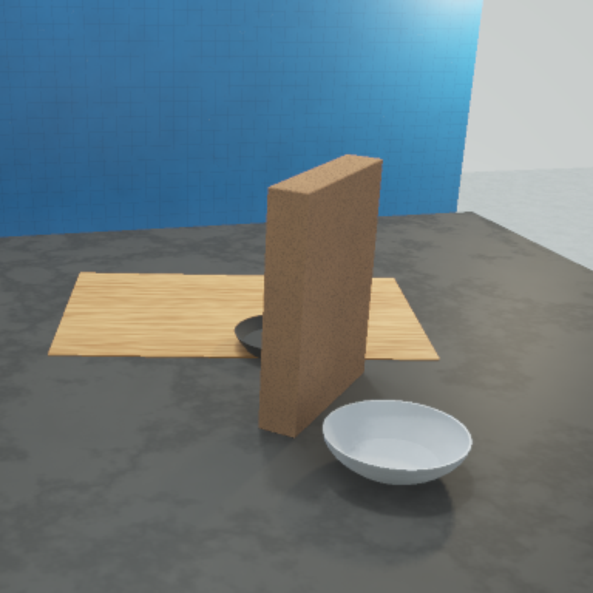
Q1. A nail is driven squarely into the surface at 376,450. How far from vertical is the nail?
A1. 0°

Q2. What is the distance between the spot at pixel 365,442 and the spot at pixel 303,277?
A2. 14.2 cm

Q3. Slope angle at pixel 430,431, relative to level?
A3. 45°

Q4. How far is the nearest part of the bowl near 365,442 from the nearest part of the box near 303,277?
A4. 2.8 cm

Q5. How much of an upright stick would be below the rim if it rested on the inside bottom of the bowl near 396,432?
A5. 2.4 cm

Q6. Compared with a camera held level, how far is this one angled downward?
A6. 20°

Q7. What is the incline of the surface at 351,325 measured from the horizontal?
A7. 90°

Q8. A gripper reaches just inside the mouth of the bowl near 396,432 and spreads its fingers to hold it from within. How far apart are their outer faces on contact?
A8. 10.8 cm

